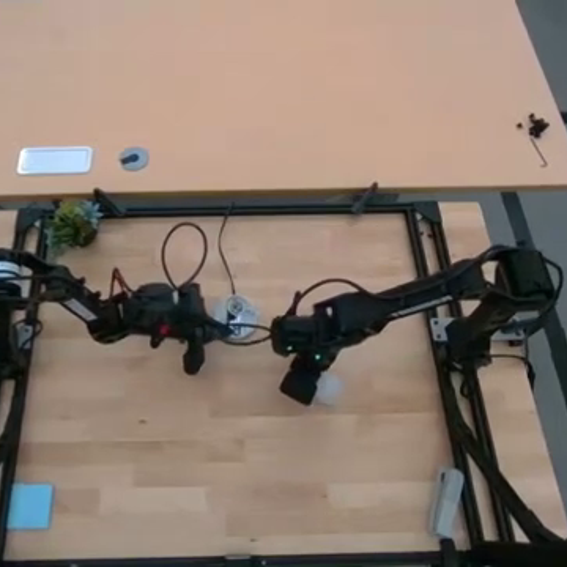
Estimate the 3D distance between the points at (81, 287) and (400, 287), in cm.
49.8
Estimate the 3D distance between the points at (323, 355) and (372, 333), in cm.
12.0
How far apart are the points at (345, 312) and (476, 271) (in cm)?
19.5
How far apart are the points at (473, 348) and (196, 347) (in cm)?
49.7
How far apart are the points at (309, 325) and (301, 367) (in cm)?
13.8
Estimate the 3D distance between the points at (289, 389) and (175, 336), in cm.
24.0
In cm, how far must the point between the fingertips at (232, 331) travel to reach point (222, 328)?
2.2
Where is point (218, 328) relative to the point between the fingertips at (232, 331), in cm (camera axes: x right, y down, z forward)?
-2.9, -0.7, -0.6
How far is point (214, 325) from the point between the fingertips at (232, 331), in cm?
4.0
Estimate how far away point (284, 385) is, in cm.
89.3
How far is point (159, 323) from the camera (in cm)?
95.5
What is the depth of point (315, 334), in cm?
82.0
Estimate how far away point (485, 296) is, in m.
0.69
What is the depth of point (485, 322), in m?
0.81
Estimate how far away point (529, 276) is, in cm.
67.5
